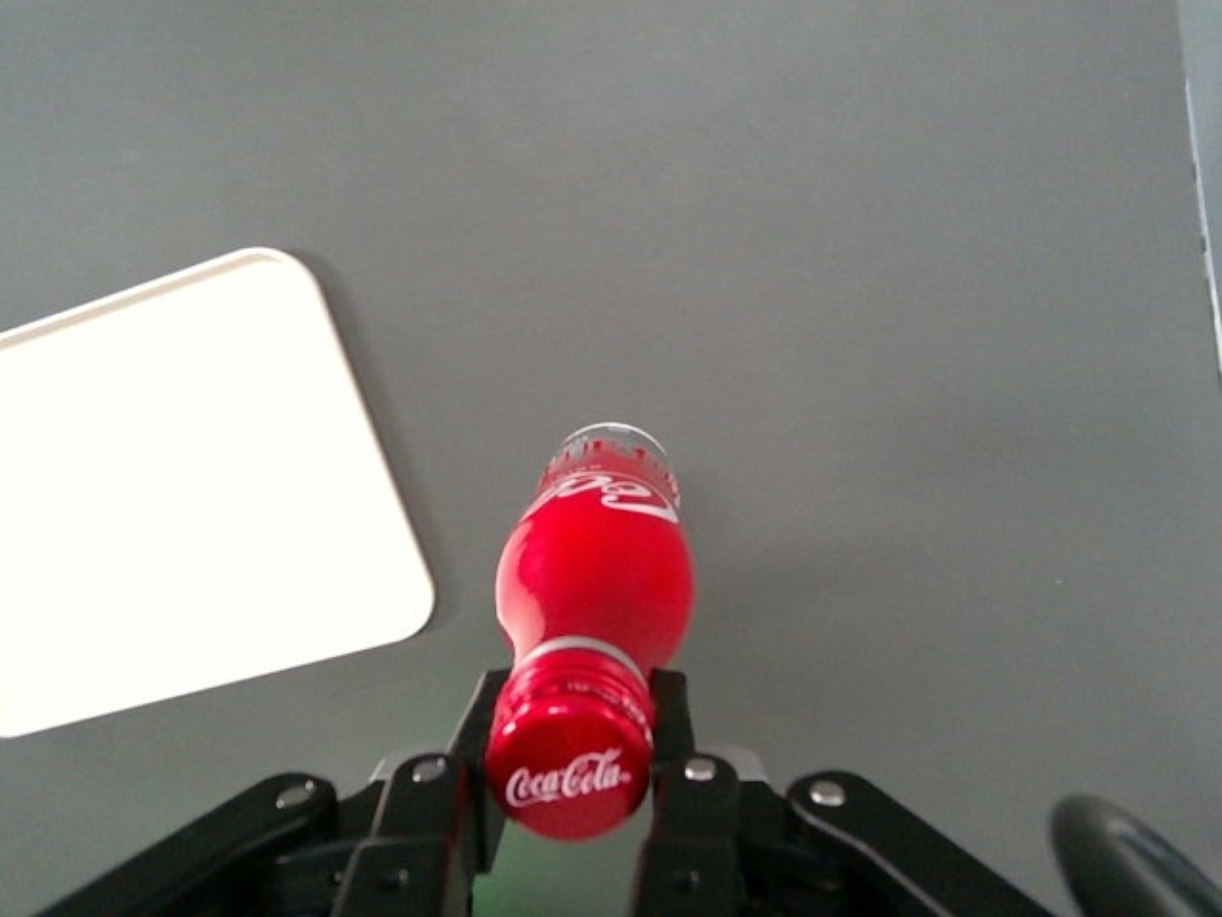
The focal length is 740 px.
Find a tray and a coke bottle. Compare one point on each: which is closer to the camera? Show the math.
Tray: pixel (182, 488), depth ≈ 48.9 cm
Coke bottle: pixel (590, 591), depth ≈ 16.2 cm
Comparison: 16.2 < 48.9
Closer: coke bottle
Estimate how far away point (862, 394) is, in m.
0.447
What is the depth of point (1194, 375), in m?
0.431
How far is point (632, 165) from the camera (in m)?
0.425
